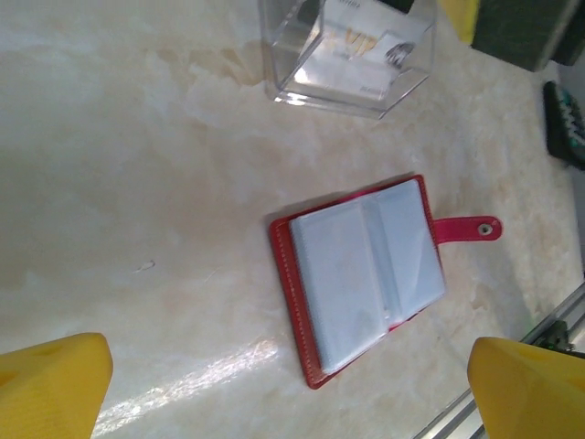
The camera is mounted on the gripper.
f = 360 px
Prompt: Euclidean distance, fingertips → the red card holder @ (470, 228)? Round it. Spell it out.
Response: Twenty-five centimetres.

